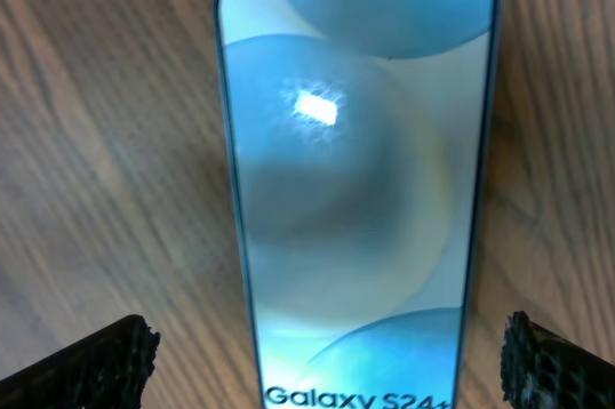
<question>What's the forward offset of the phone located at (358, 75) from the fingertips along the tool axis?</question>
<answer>~0.037 m</answer>
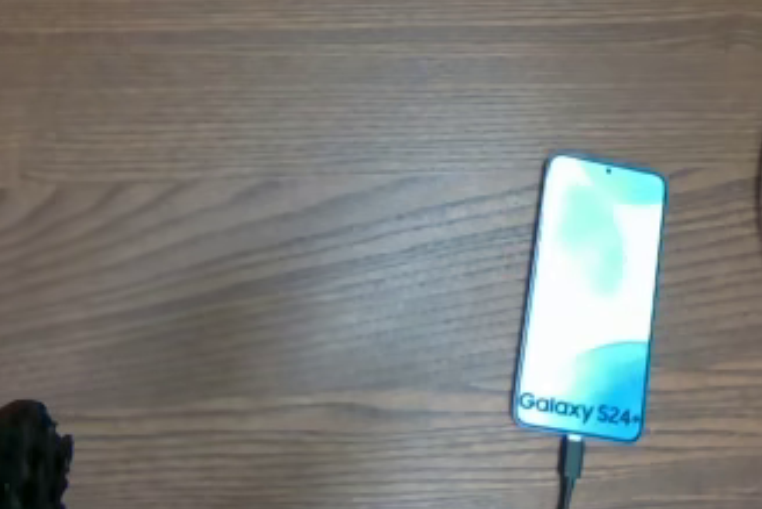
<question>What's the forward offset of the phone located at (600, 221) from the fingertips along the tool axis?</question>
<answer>~0.318 m</answer>
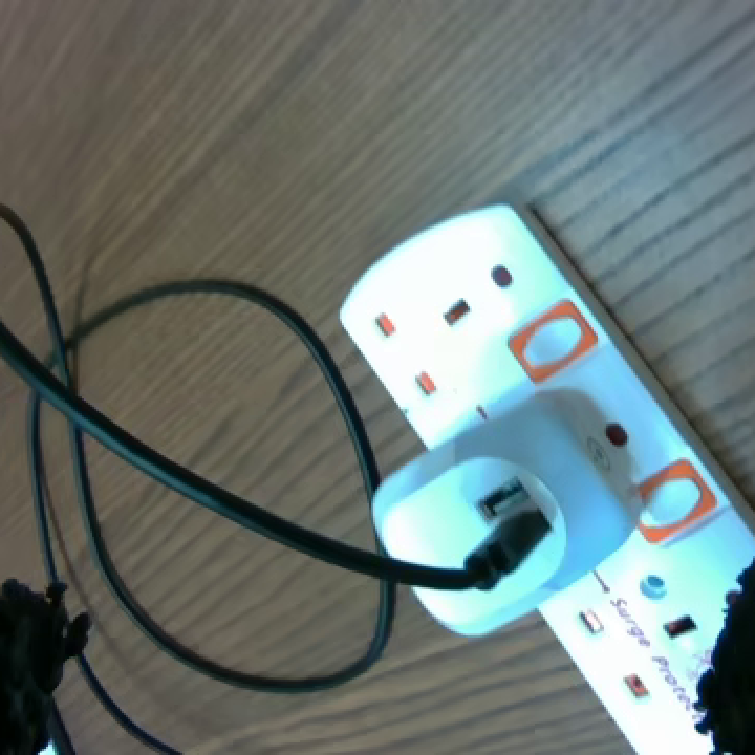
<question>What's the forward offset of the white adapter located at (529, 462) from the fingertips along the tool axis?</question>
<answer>~0.070 m</answer>
